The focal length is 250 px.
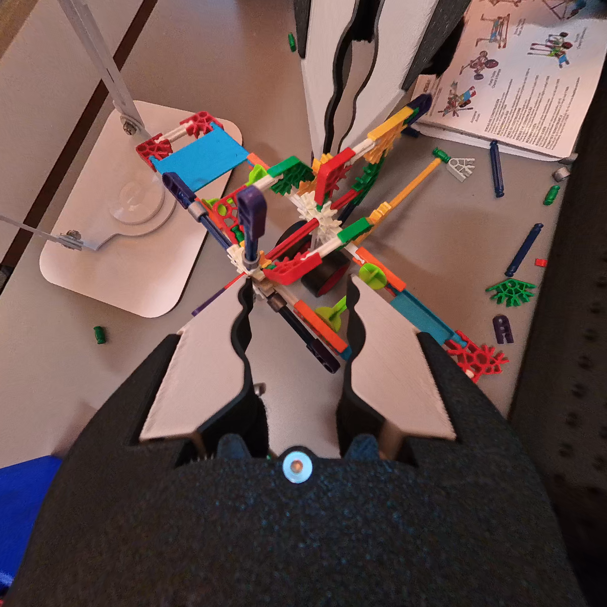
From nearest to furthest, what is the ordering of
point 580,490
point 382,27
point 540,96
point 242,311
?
point 242,311 → point 382,27 → point 580,490 → point 540,96

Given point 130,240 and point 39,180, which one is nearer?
point 130,240

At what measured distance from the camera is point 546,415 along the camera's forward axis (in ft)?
0.615

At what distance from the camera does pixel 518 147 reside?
0.780ft

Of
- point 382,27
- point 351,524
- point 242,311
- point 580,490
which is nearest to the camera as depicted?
point 351,524

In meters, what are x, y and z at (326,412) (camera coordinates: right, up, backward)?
(0.020, -0.095, -0.222)

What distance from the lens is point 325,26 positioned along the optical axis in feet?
0.455

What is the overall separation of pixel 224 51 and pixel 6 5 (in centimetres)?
24.2

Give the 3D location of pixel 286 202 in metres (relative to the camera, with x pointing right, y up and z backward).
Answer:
(-0.018, 0.103, -0.259)

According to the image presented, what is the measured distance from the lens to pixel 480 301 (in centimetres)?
22.4

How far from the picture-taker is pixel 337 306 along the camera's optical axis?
150 millimetres

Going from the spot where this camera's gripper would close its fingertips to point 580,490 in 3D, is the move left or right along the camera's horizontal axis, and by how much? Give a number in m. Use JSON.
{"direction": "right", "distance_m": 0.190}

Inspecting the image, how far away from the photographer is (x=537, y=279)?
22.3cm

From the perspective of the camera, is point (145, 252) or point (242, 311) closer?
point (242, 311)

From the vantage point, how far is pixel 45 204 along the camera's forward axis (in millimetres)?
288

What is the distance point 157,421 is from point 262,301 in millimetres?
184

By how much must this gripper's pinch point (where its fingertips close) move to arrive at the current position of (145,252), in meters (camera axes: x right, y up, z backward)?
(-0.163, 0.037, -0.110)

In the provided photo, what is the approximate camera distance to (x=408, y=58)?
13.4 cm

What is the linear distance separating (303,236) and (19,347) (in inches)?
12.60

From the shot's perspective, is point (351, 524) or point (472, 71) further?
point (472, 71)

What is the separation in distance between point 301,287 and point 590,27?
357mm

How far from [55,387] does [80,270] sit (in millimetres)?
119

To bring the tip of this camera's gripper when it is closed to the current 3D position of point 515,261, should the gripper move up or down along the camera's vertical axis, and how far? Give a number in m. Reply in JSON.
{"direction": "up", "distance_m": 0.021}

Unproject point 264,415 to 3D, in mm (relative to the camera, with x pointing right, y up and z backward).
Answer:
(-35, -100, -226)

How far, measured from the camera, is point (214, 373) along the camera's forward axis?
7.6 centimetres

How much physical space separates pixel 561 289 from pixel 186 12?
0.507 meters

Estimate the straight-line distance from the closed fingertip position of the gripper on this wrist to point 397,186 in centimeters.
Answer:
16.7
